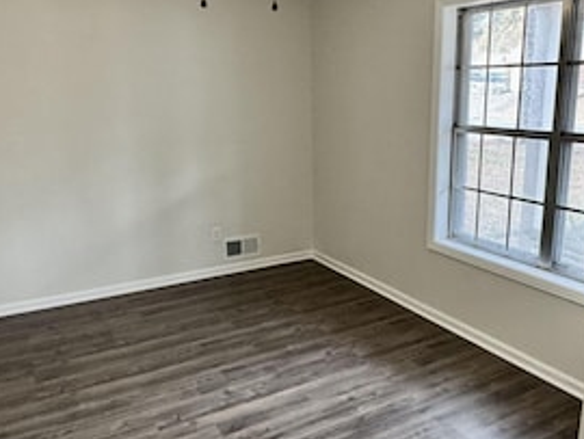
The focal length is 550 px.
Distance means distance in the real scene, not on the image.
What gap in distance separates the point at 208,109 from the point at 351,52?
1.23 meters

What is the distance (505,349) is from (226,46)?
121 inches

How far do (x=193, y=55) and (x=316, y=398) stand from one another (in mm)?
2831

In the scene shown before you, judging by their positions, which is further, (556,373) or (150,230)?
(150,230)

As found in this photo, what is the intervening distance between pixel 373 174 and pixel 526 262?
1.45 metres

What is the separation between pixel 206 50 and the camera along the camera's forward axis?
4.41 meters

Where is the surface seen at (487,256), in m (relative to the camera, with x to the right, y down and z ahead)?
(1.21, 0.22, 3.26)

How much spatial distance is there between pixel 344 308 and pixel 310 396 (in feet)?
3.94

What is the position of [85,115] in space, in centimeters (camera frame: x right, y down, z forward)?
(-146, -75, 411)

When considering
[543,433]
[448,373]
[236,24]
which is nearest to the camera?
[543,433]

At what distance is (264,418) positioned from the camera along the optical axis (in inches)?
107

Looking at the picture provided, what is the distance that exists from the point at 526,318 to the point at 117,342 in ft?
8.21

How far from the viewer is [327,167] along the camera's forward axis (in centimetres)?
477

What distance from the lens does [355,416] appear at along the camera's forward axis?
8.79 feet

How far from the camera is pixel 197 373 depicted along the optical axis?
3.18 m

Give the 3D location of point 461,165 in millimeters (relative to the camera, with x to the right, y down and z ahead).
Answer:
(1134, -354, 3531)

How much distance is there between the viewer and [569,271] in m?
2.87

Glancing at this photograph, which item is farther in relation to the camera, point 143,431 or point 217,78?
point 217,78

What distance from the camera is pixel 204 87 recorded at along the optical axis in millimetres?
4458

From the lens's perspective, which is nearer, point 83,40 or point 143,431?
point 143,431

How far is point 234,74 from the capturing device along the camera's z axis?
4.54 metres

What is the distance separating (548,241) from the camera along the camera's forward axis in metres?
2.98

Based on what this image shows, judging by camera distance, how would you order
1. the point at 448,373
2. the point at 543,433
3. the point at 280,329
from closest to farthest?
the point at 543,433 < the point at 448,373 < the point at 280,329
